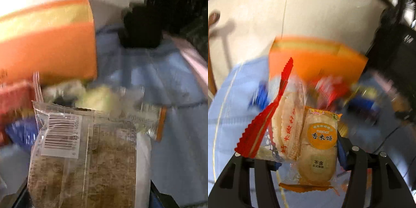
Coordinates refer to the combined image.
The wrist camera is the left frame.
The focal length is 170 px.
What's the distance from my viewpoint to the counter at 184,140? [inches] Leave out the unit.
9.3

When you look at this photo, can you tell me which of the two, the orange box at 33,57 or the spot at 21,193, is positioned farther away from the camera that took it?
orange box at 33,57

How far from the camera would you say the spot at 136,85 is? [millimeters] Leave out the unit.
312

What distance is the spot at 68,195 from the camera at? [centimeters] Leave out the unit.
8.4

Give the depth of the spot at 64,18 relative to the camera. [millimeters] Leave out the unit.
407

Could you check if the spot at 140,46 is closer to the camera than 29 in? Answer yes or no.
yes

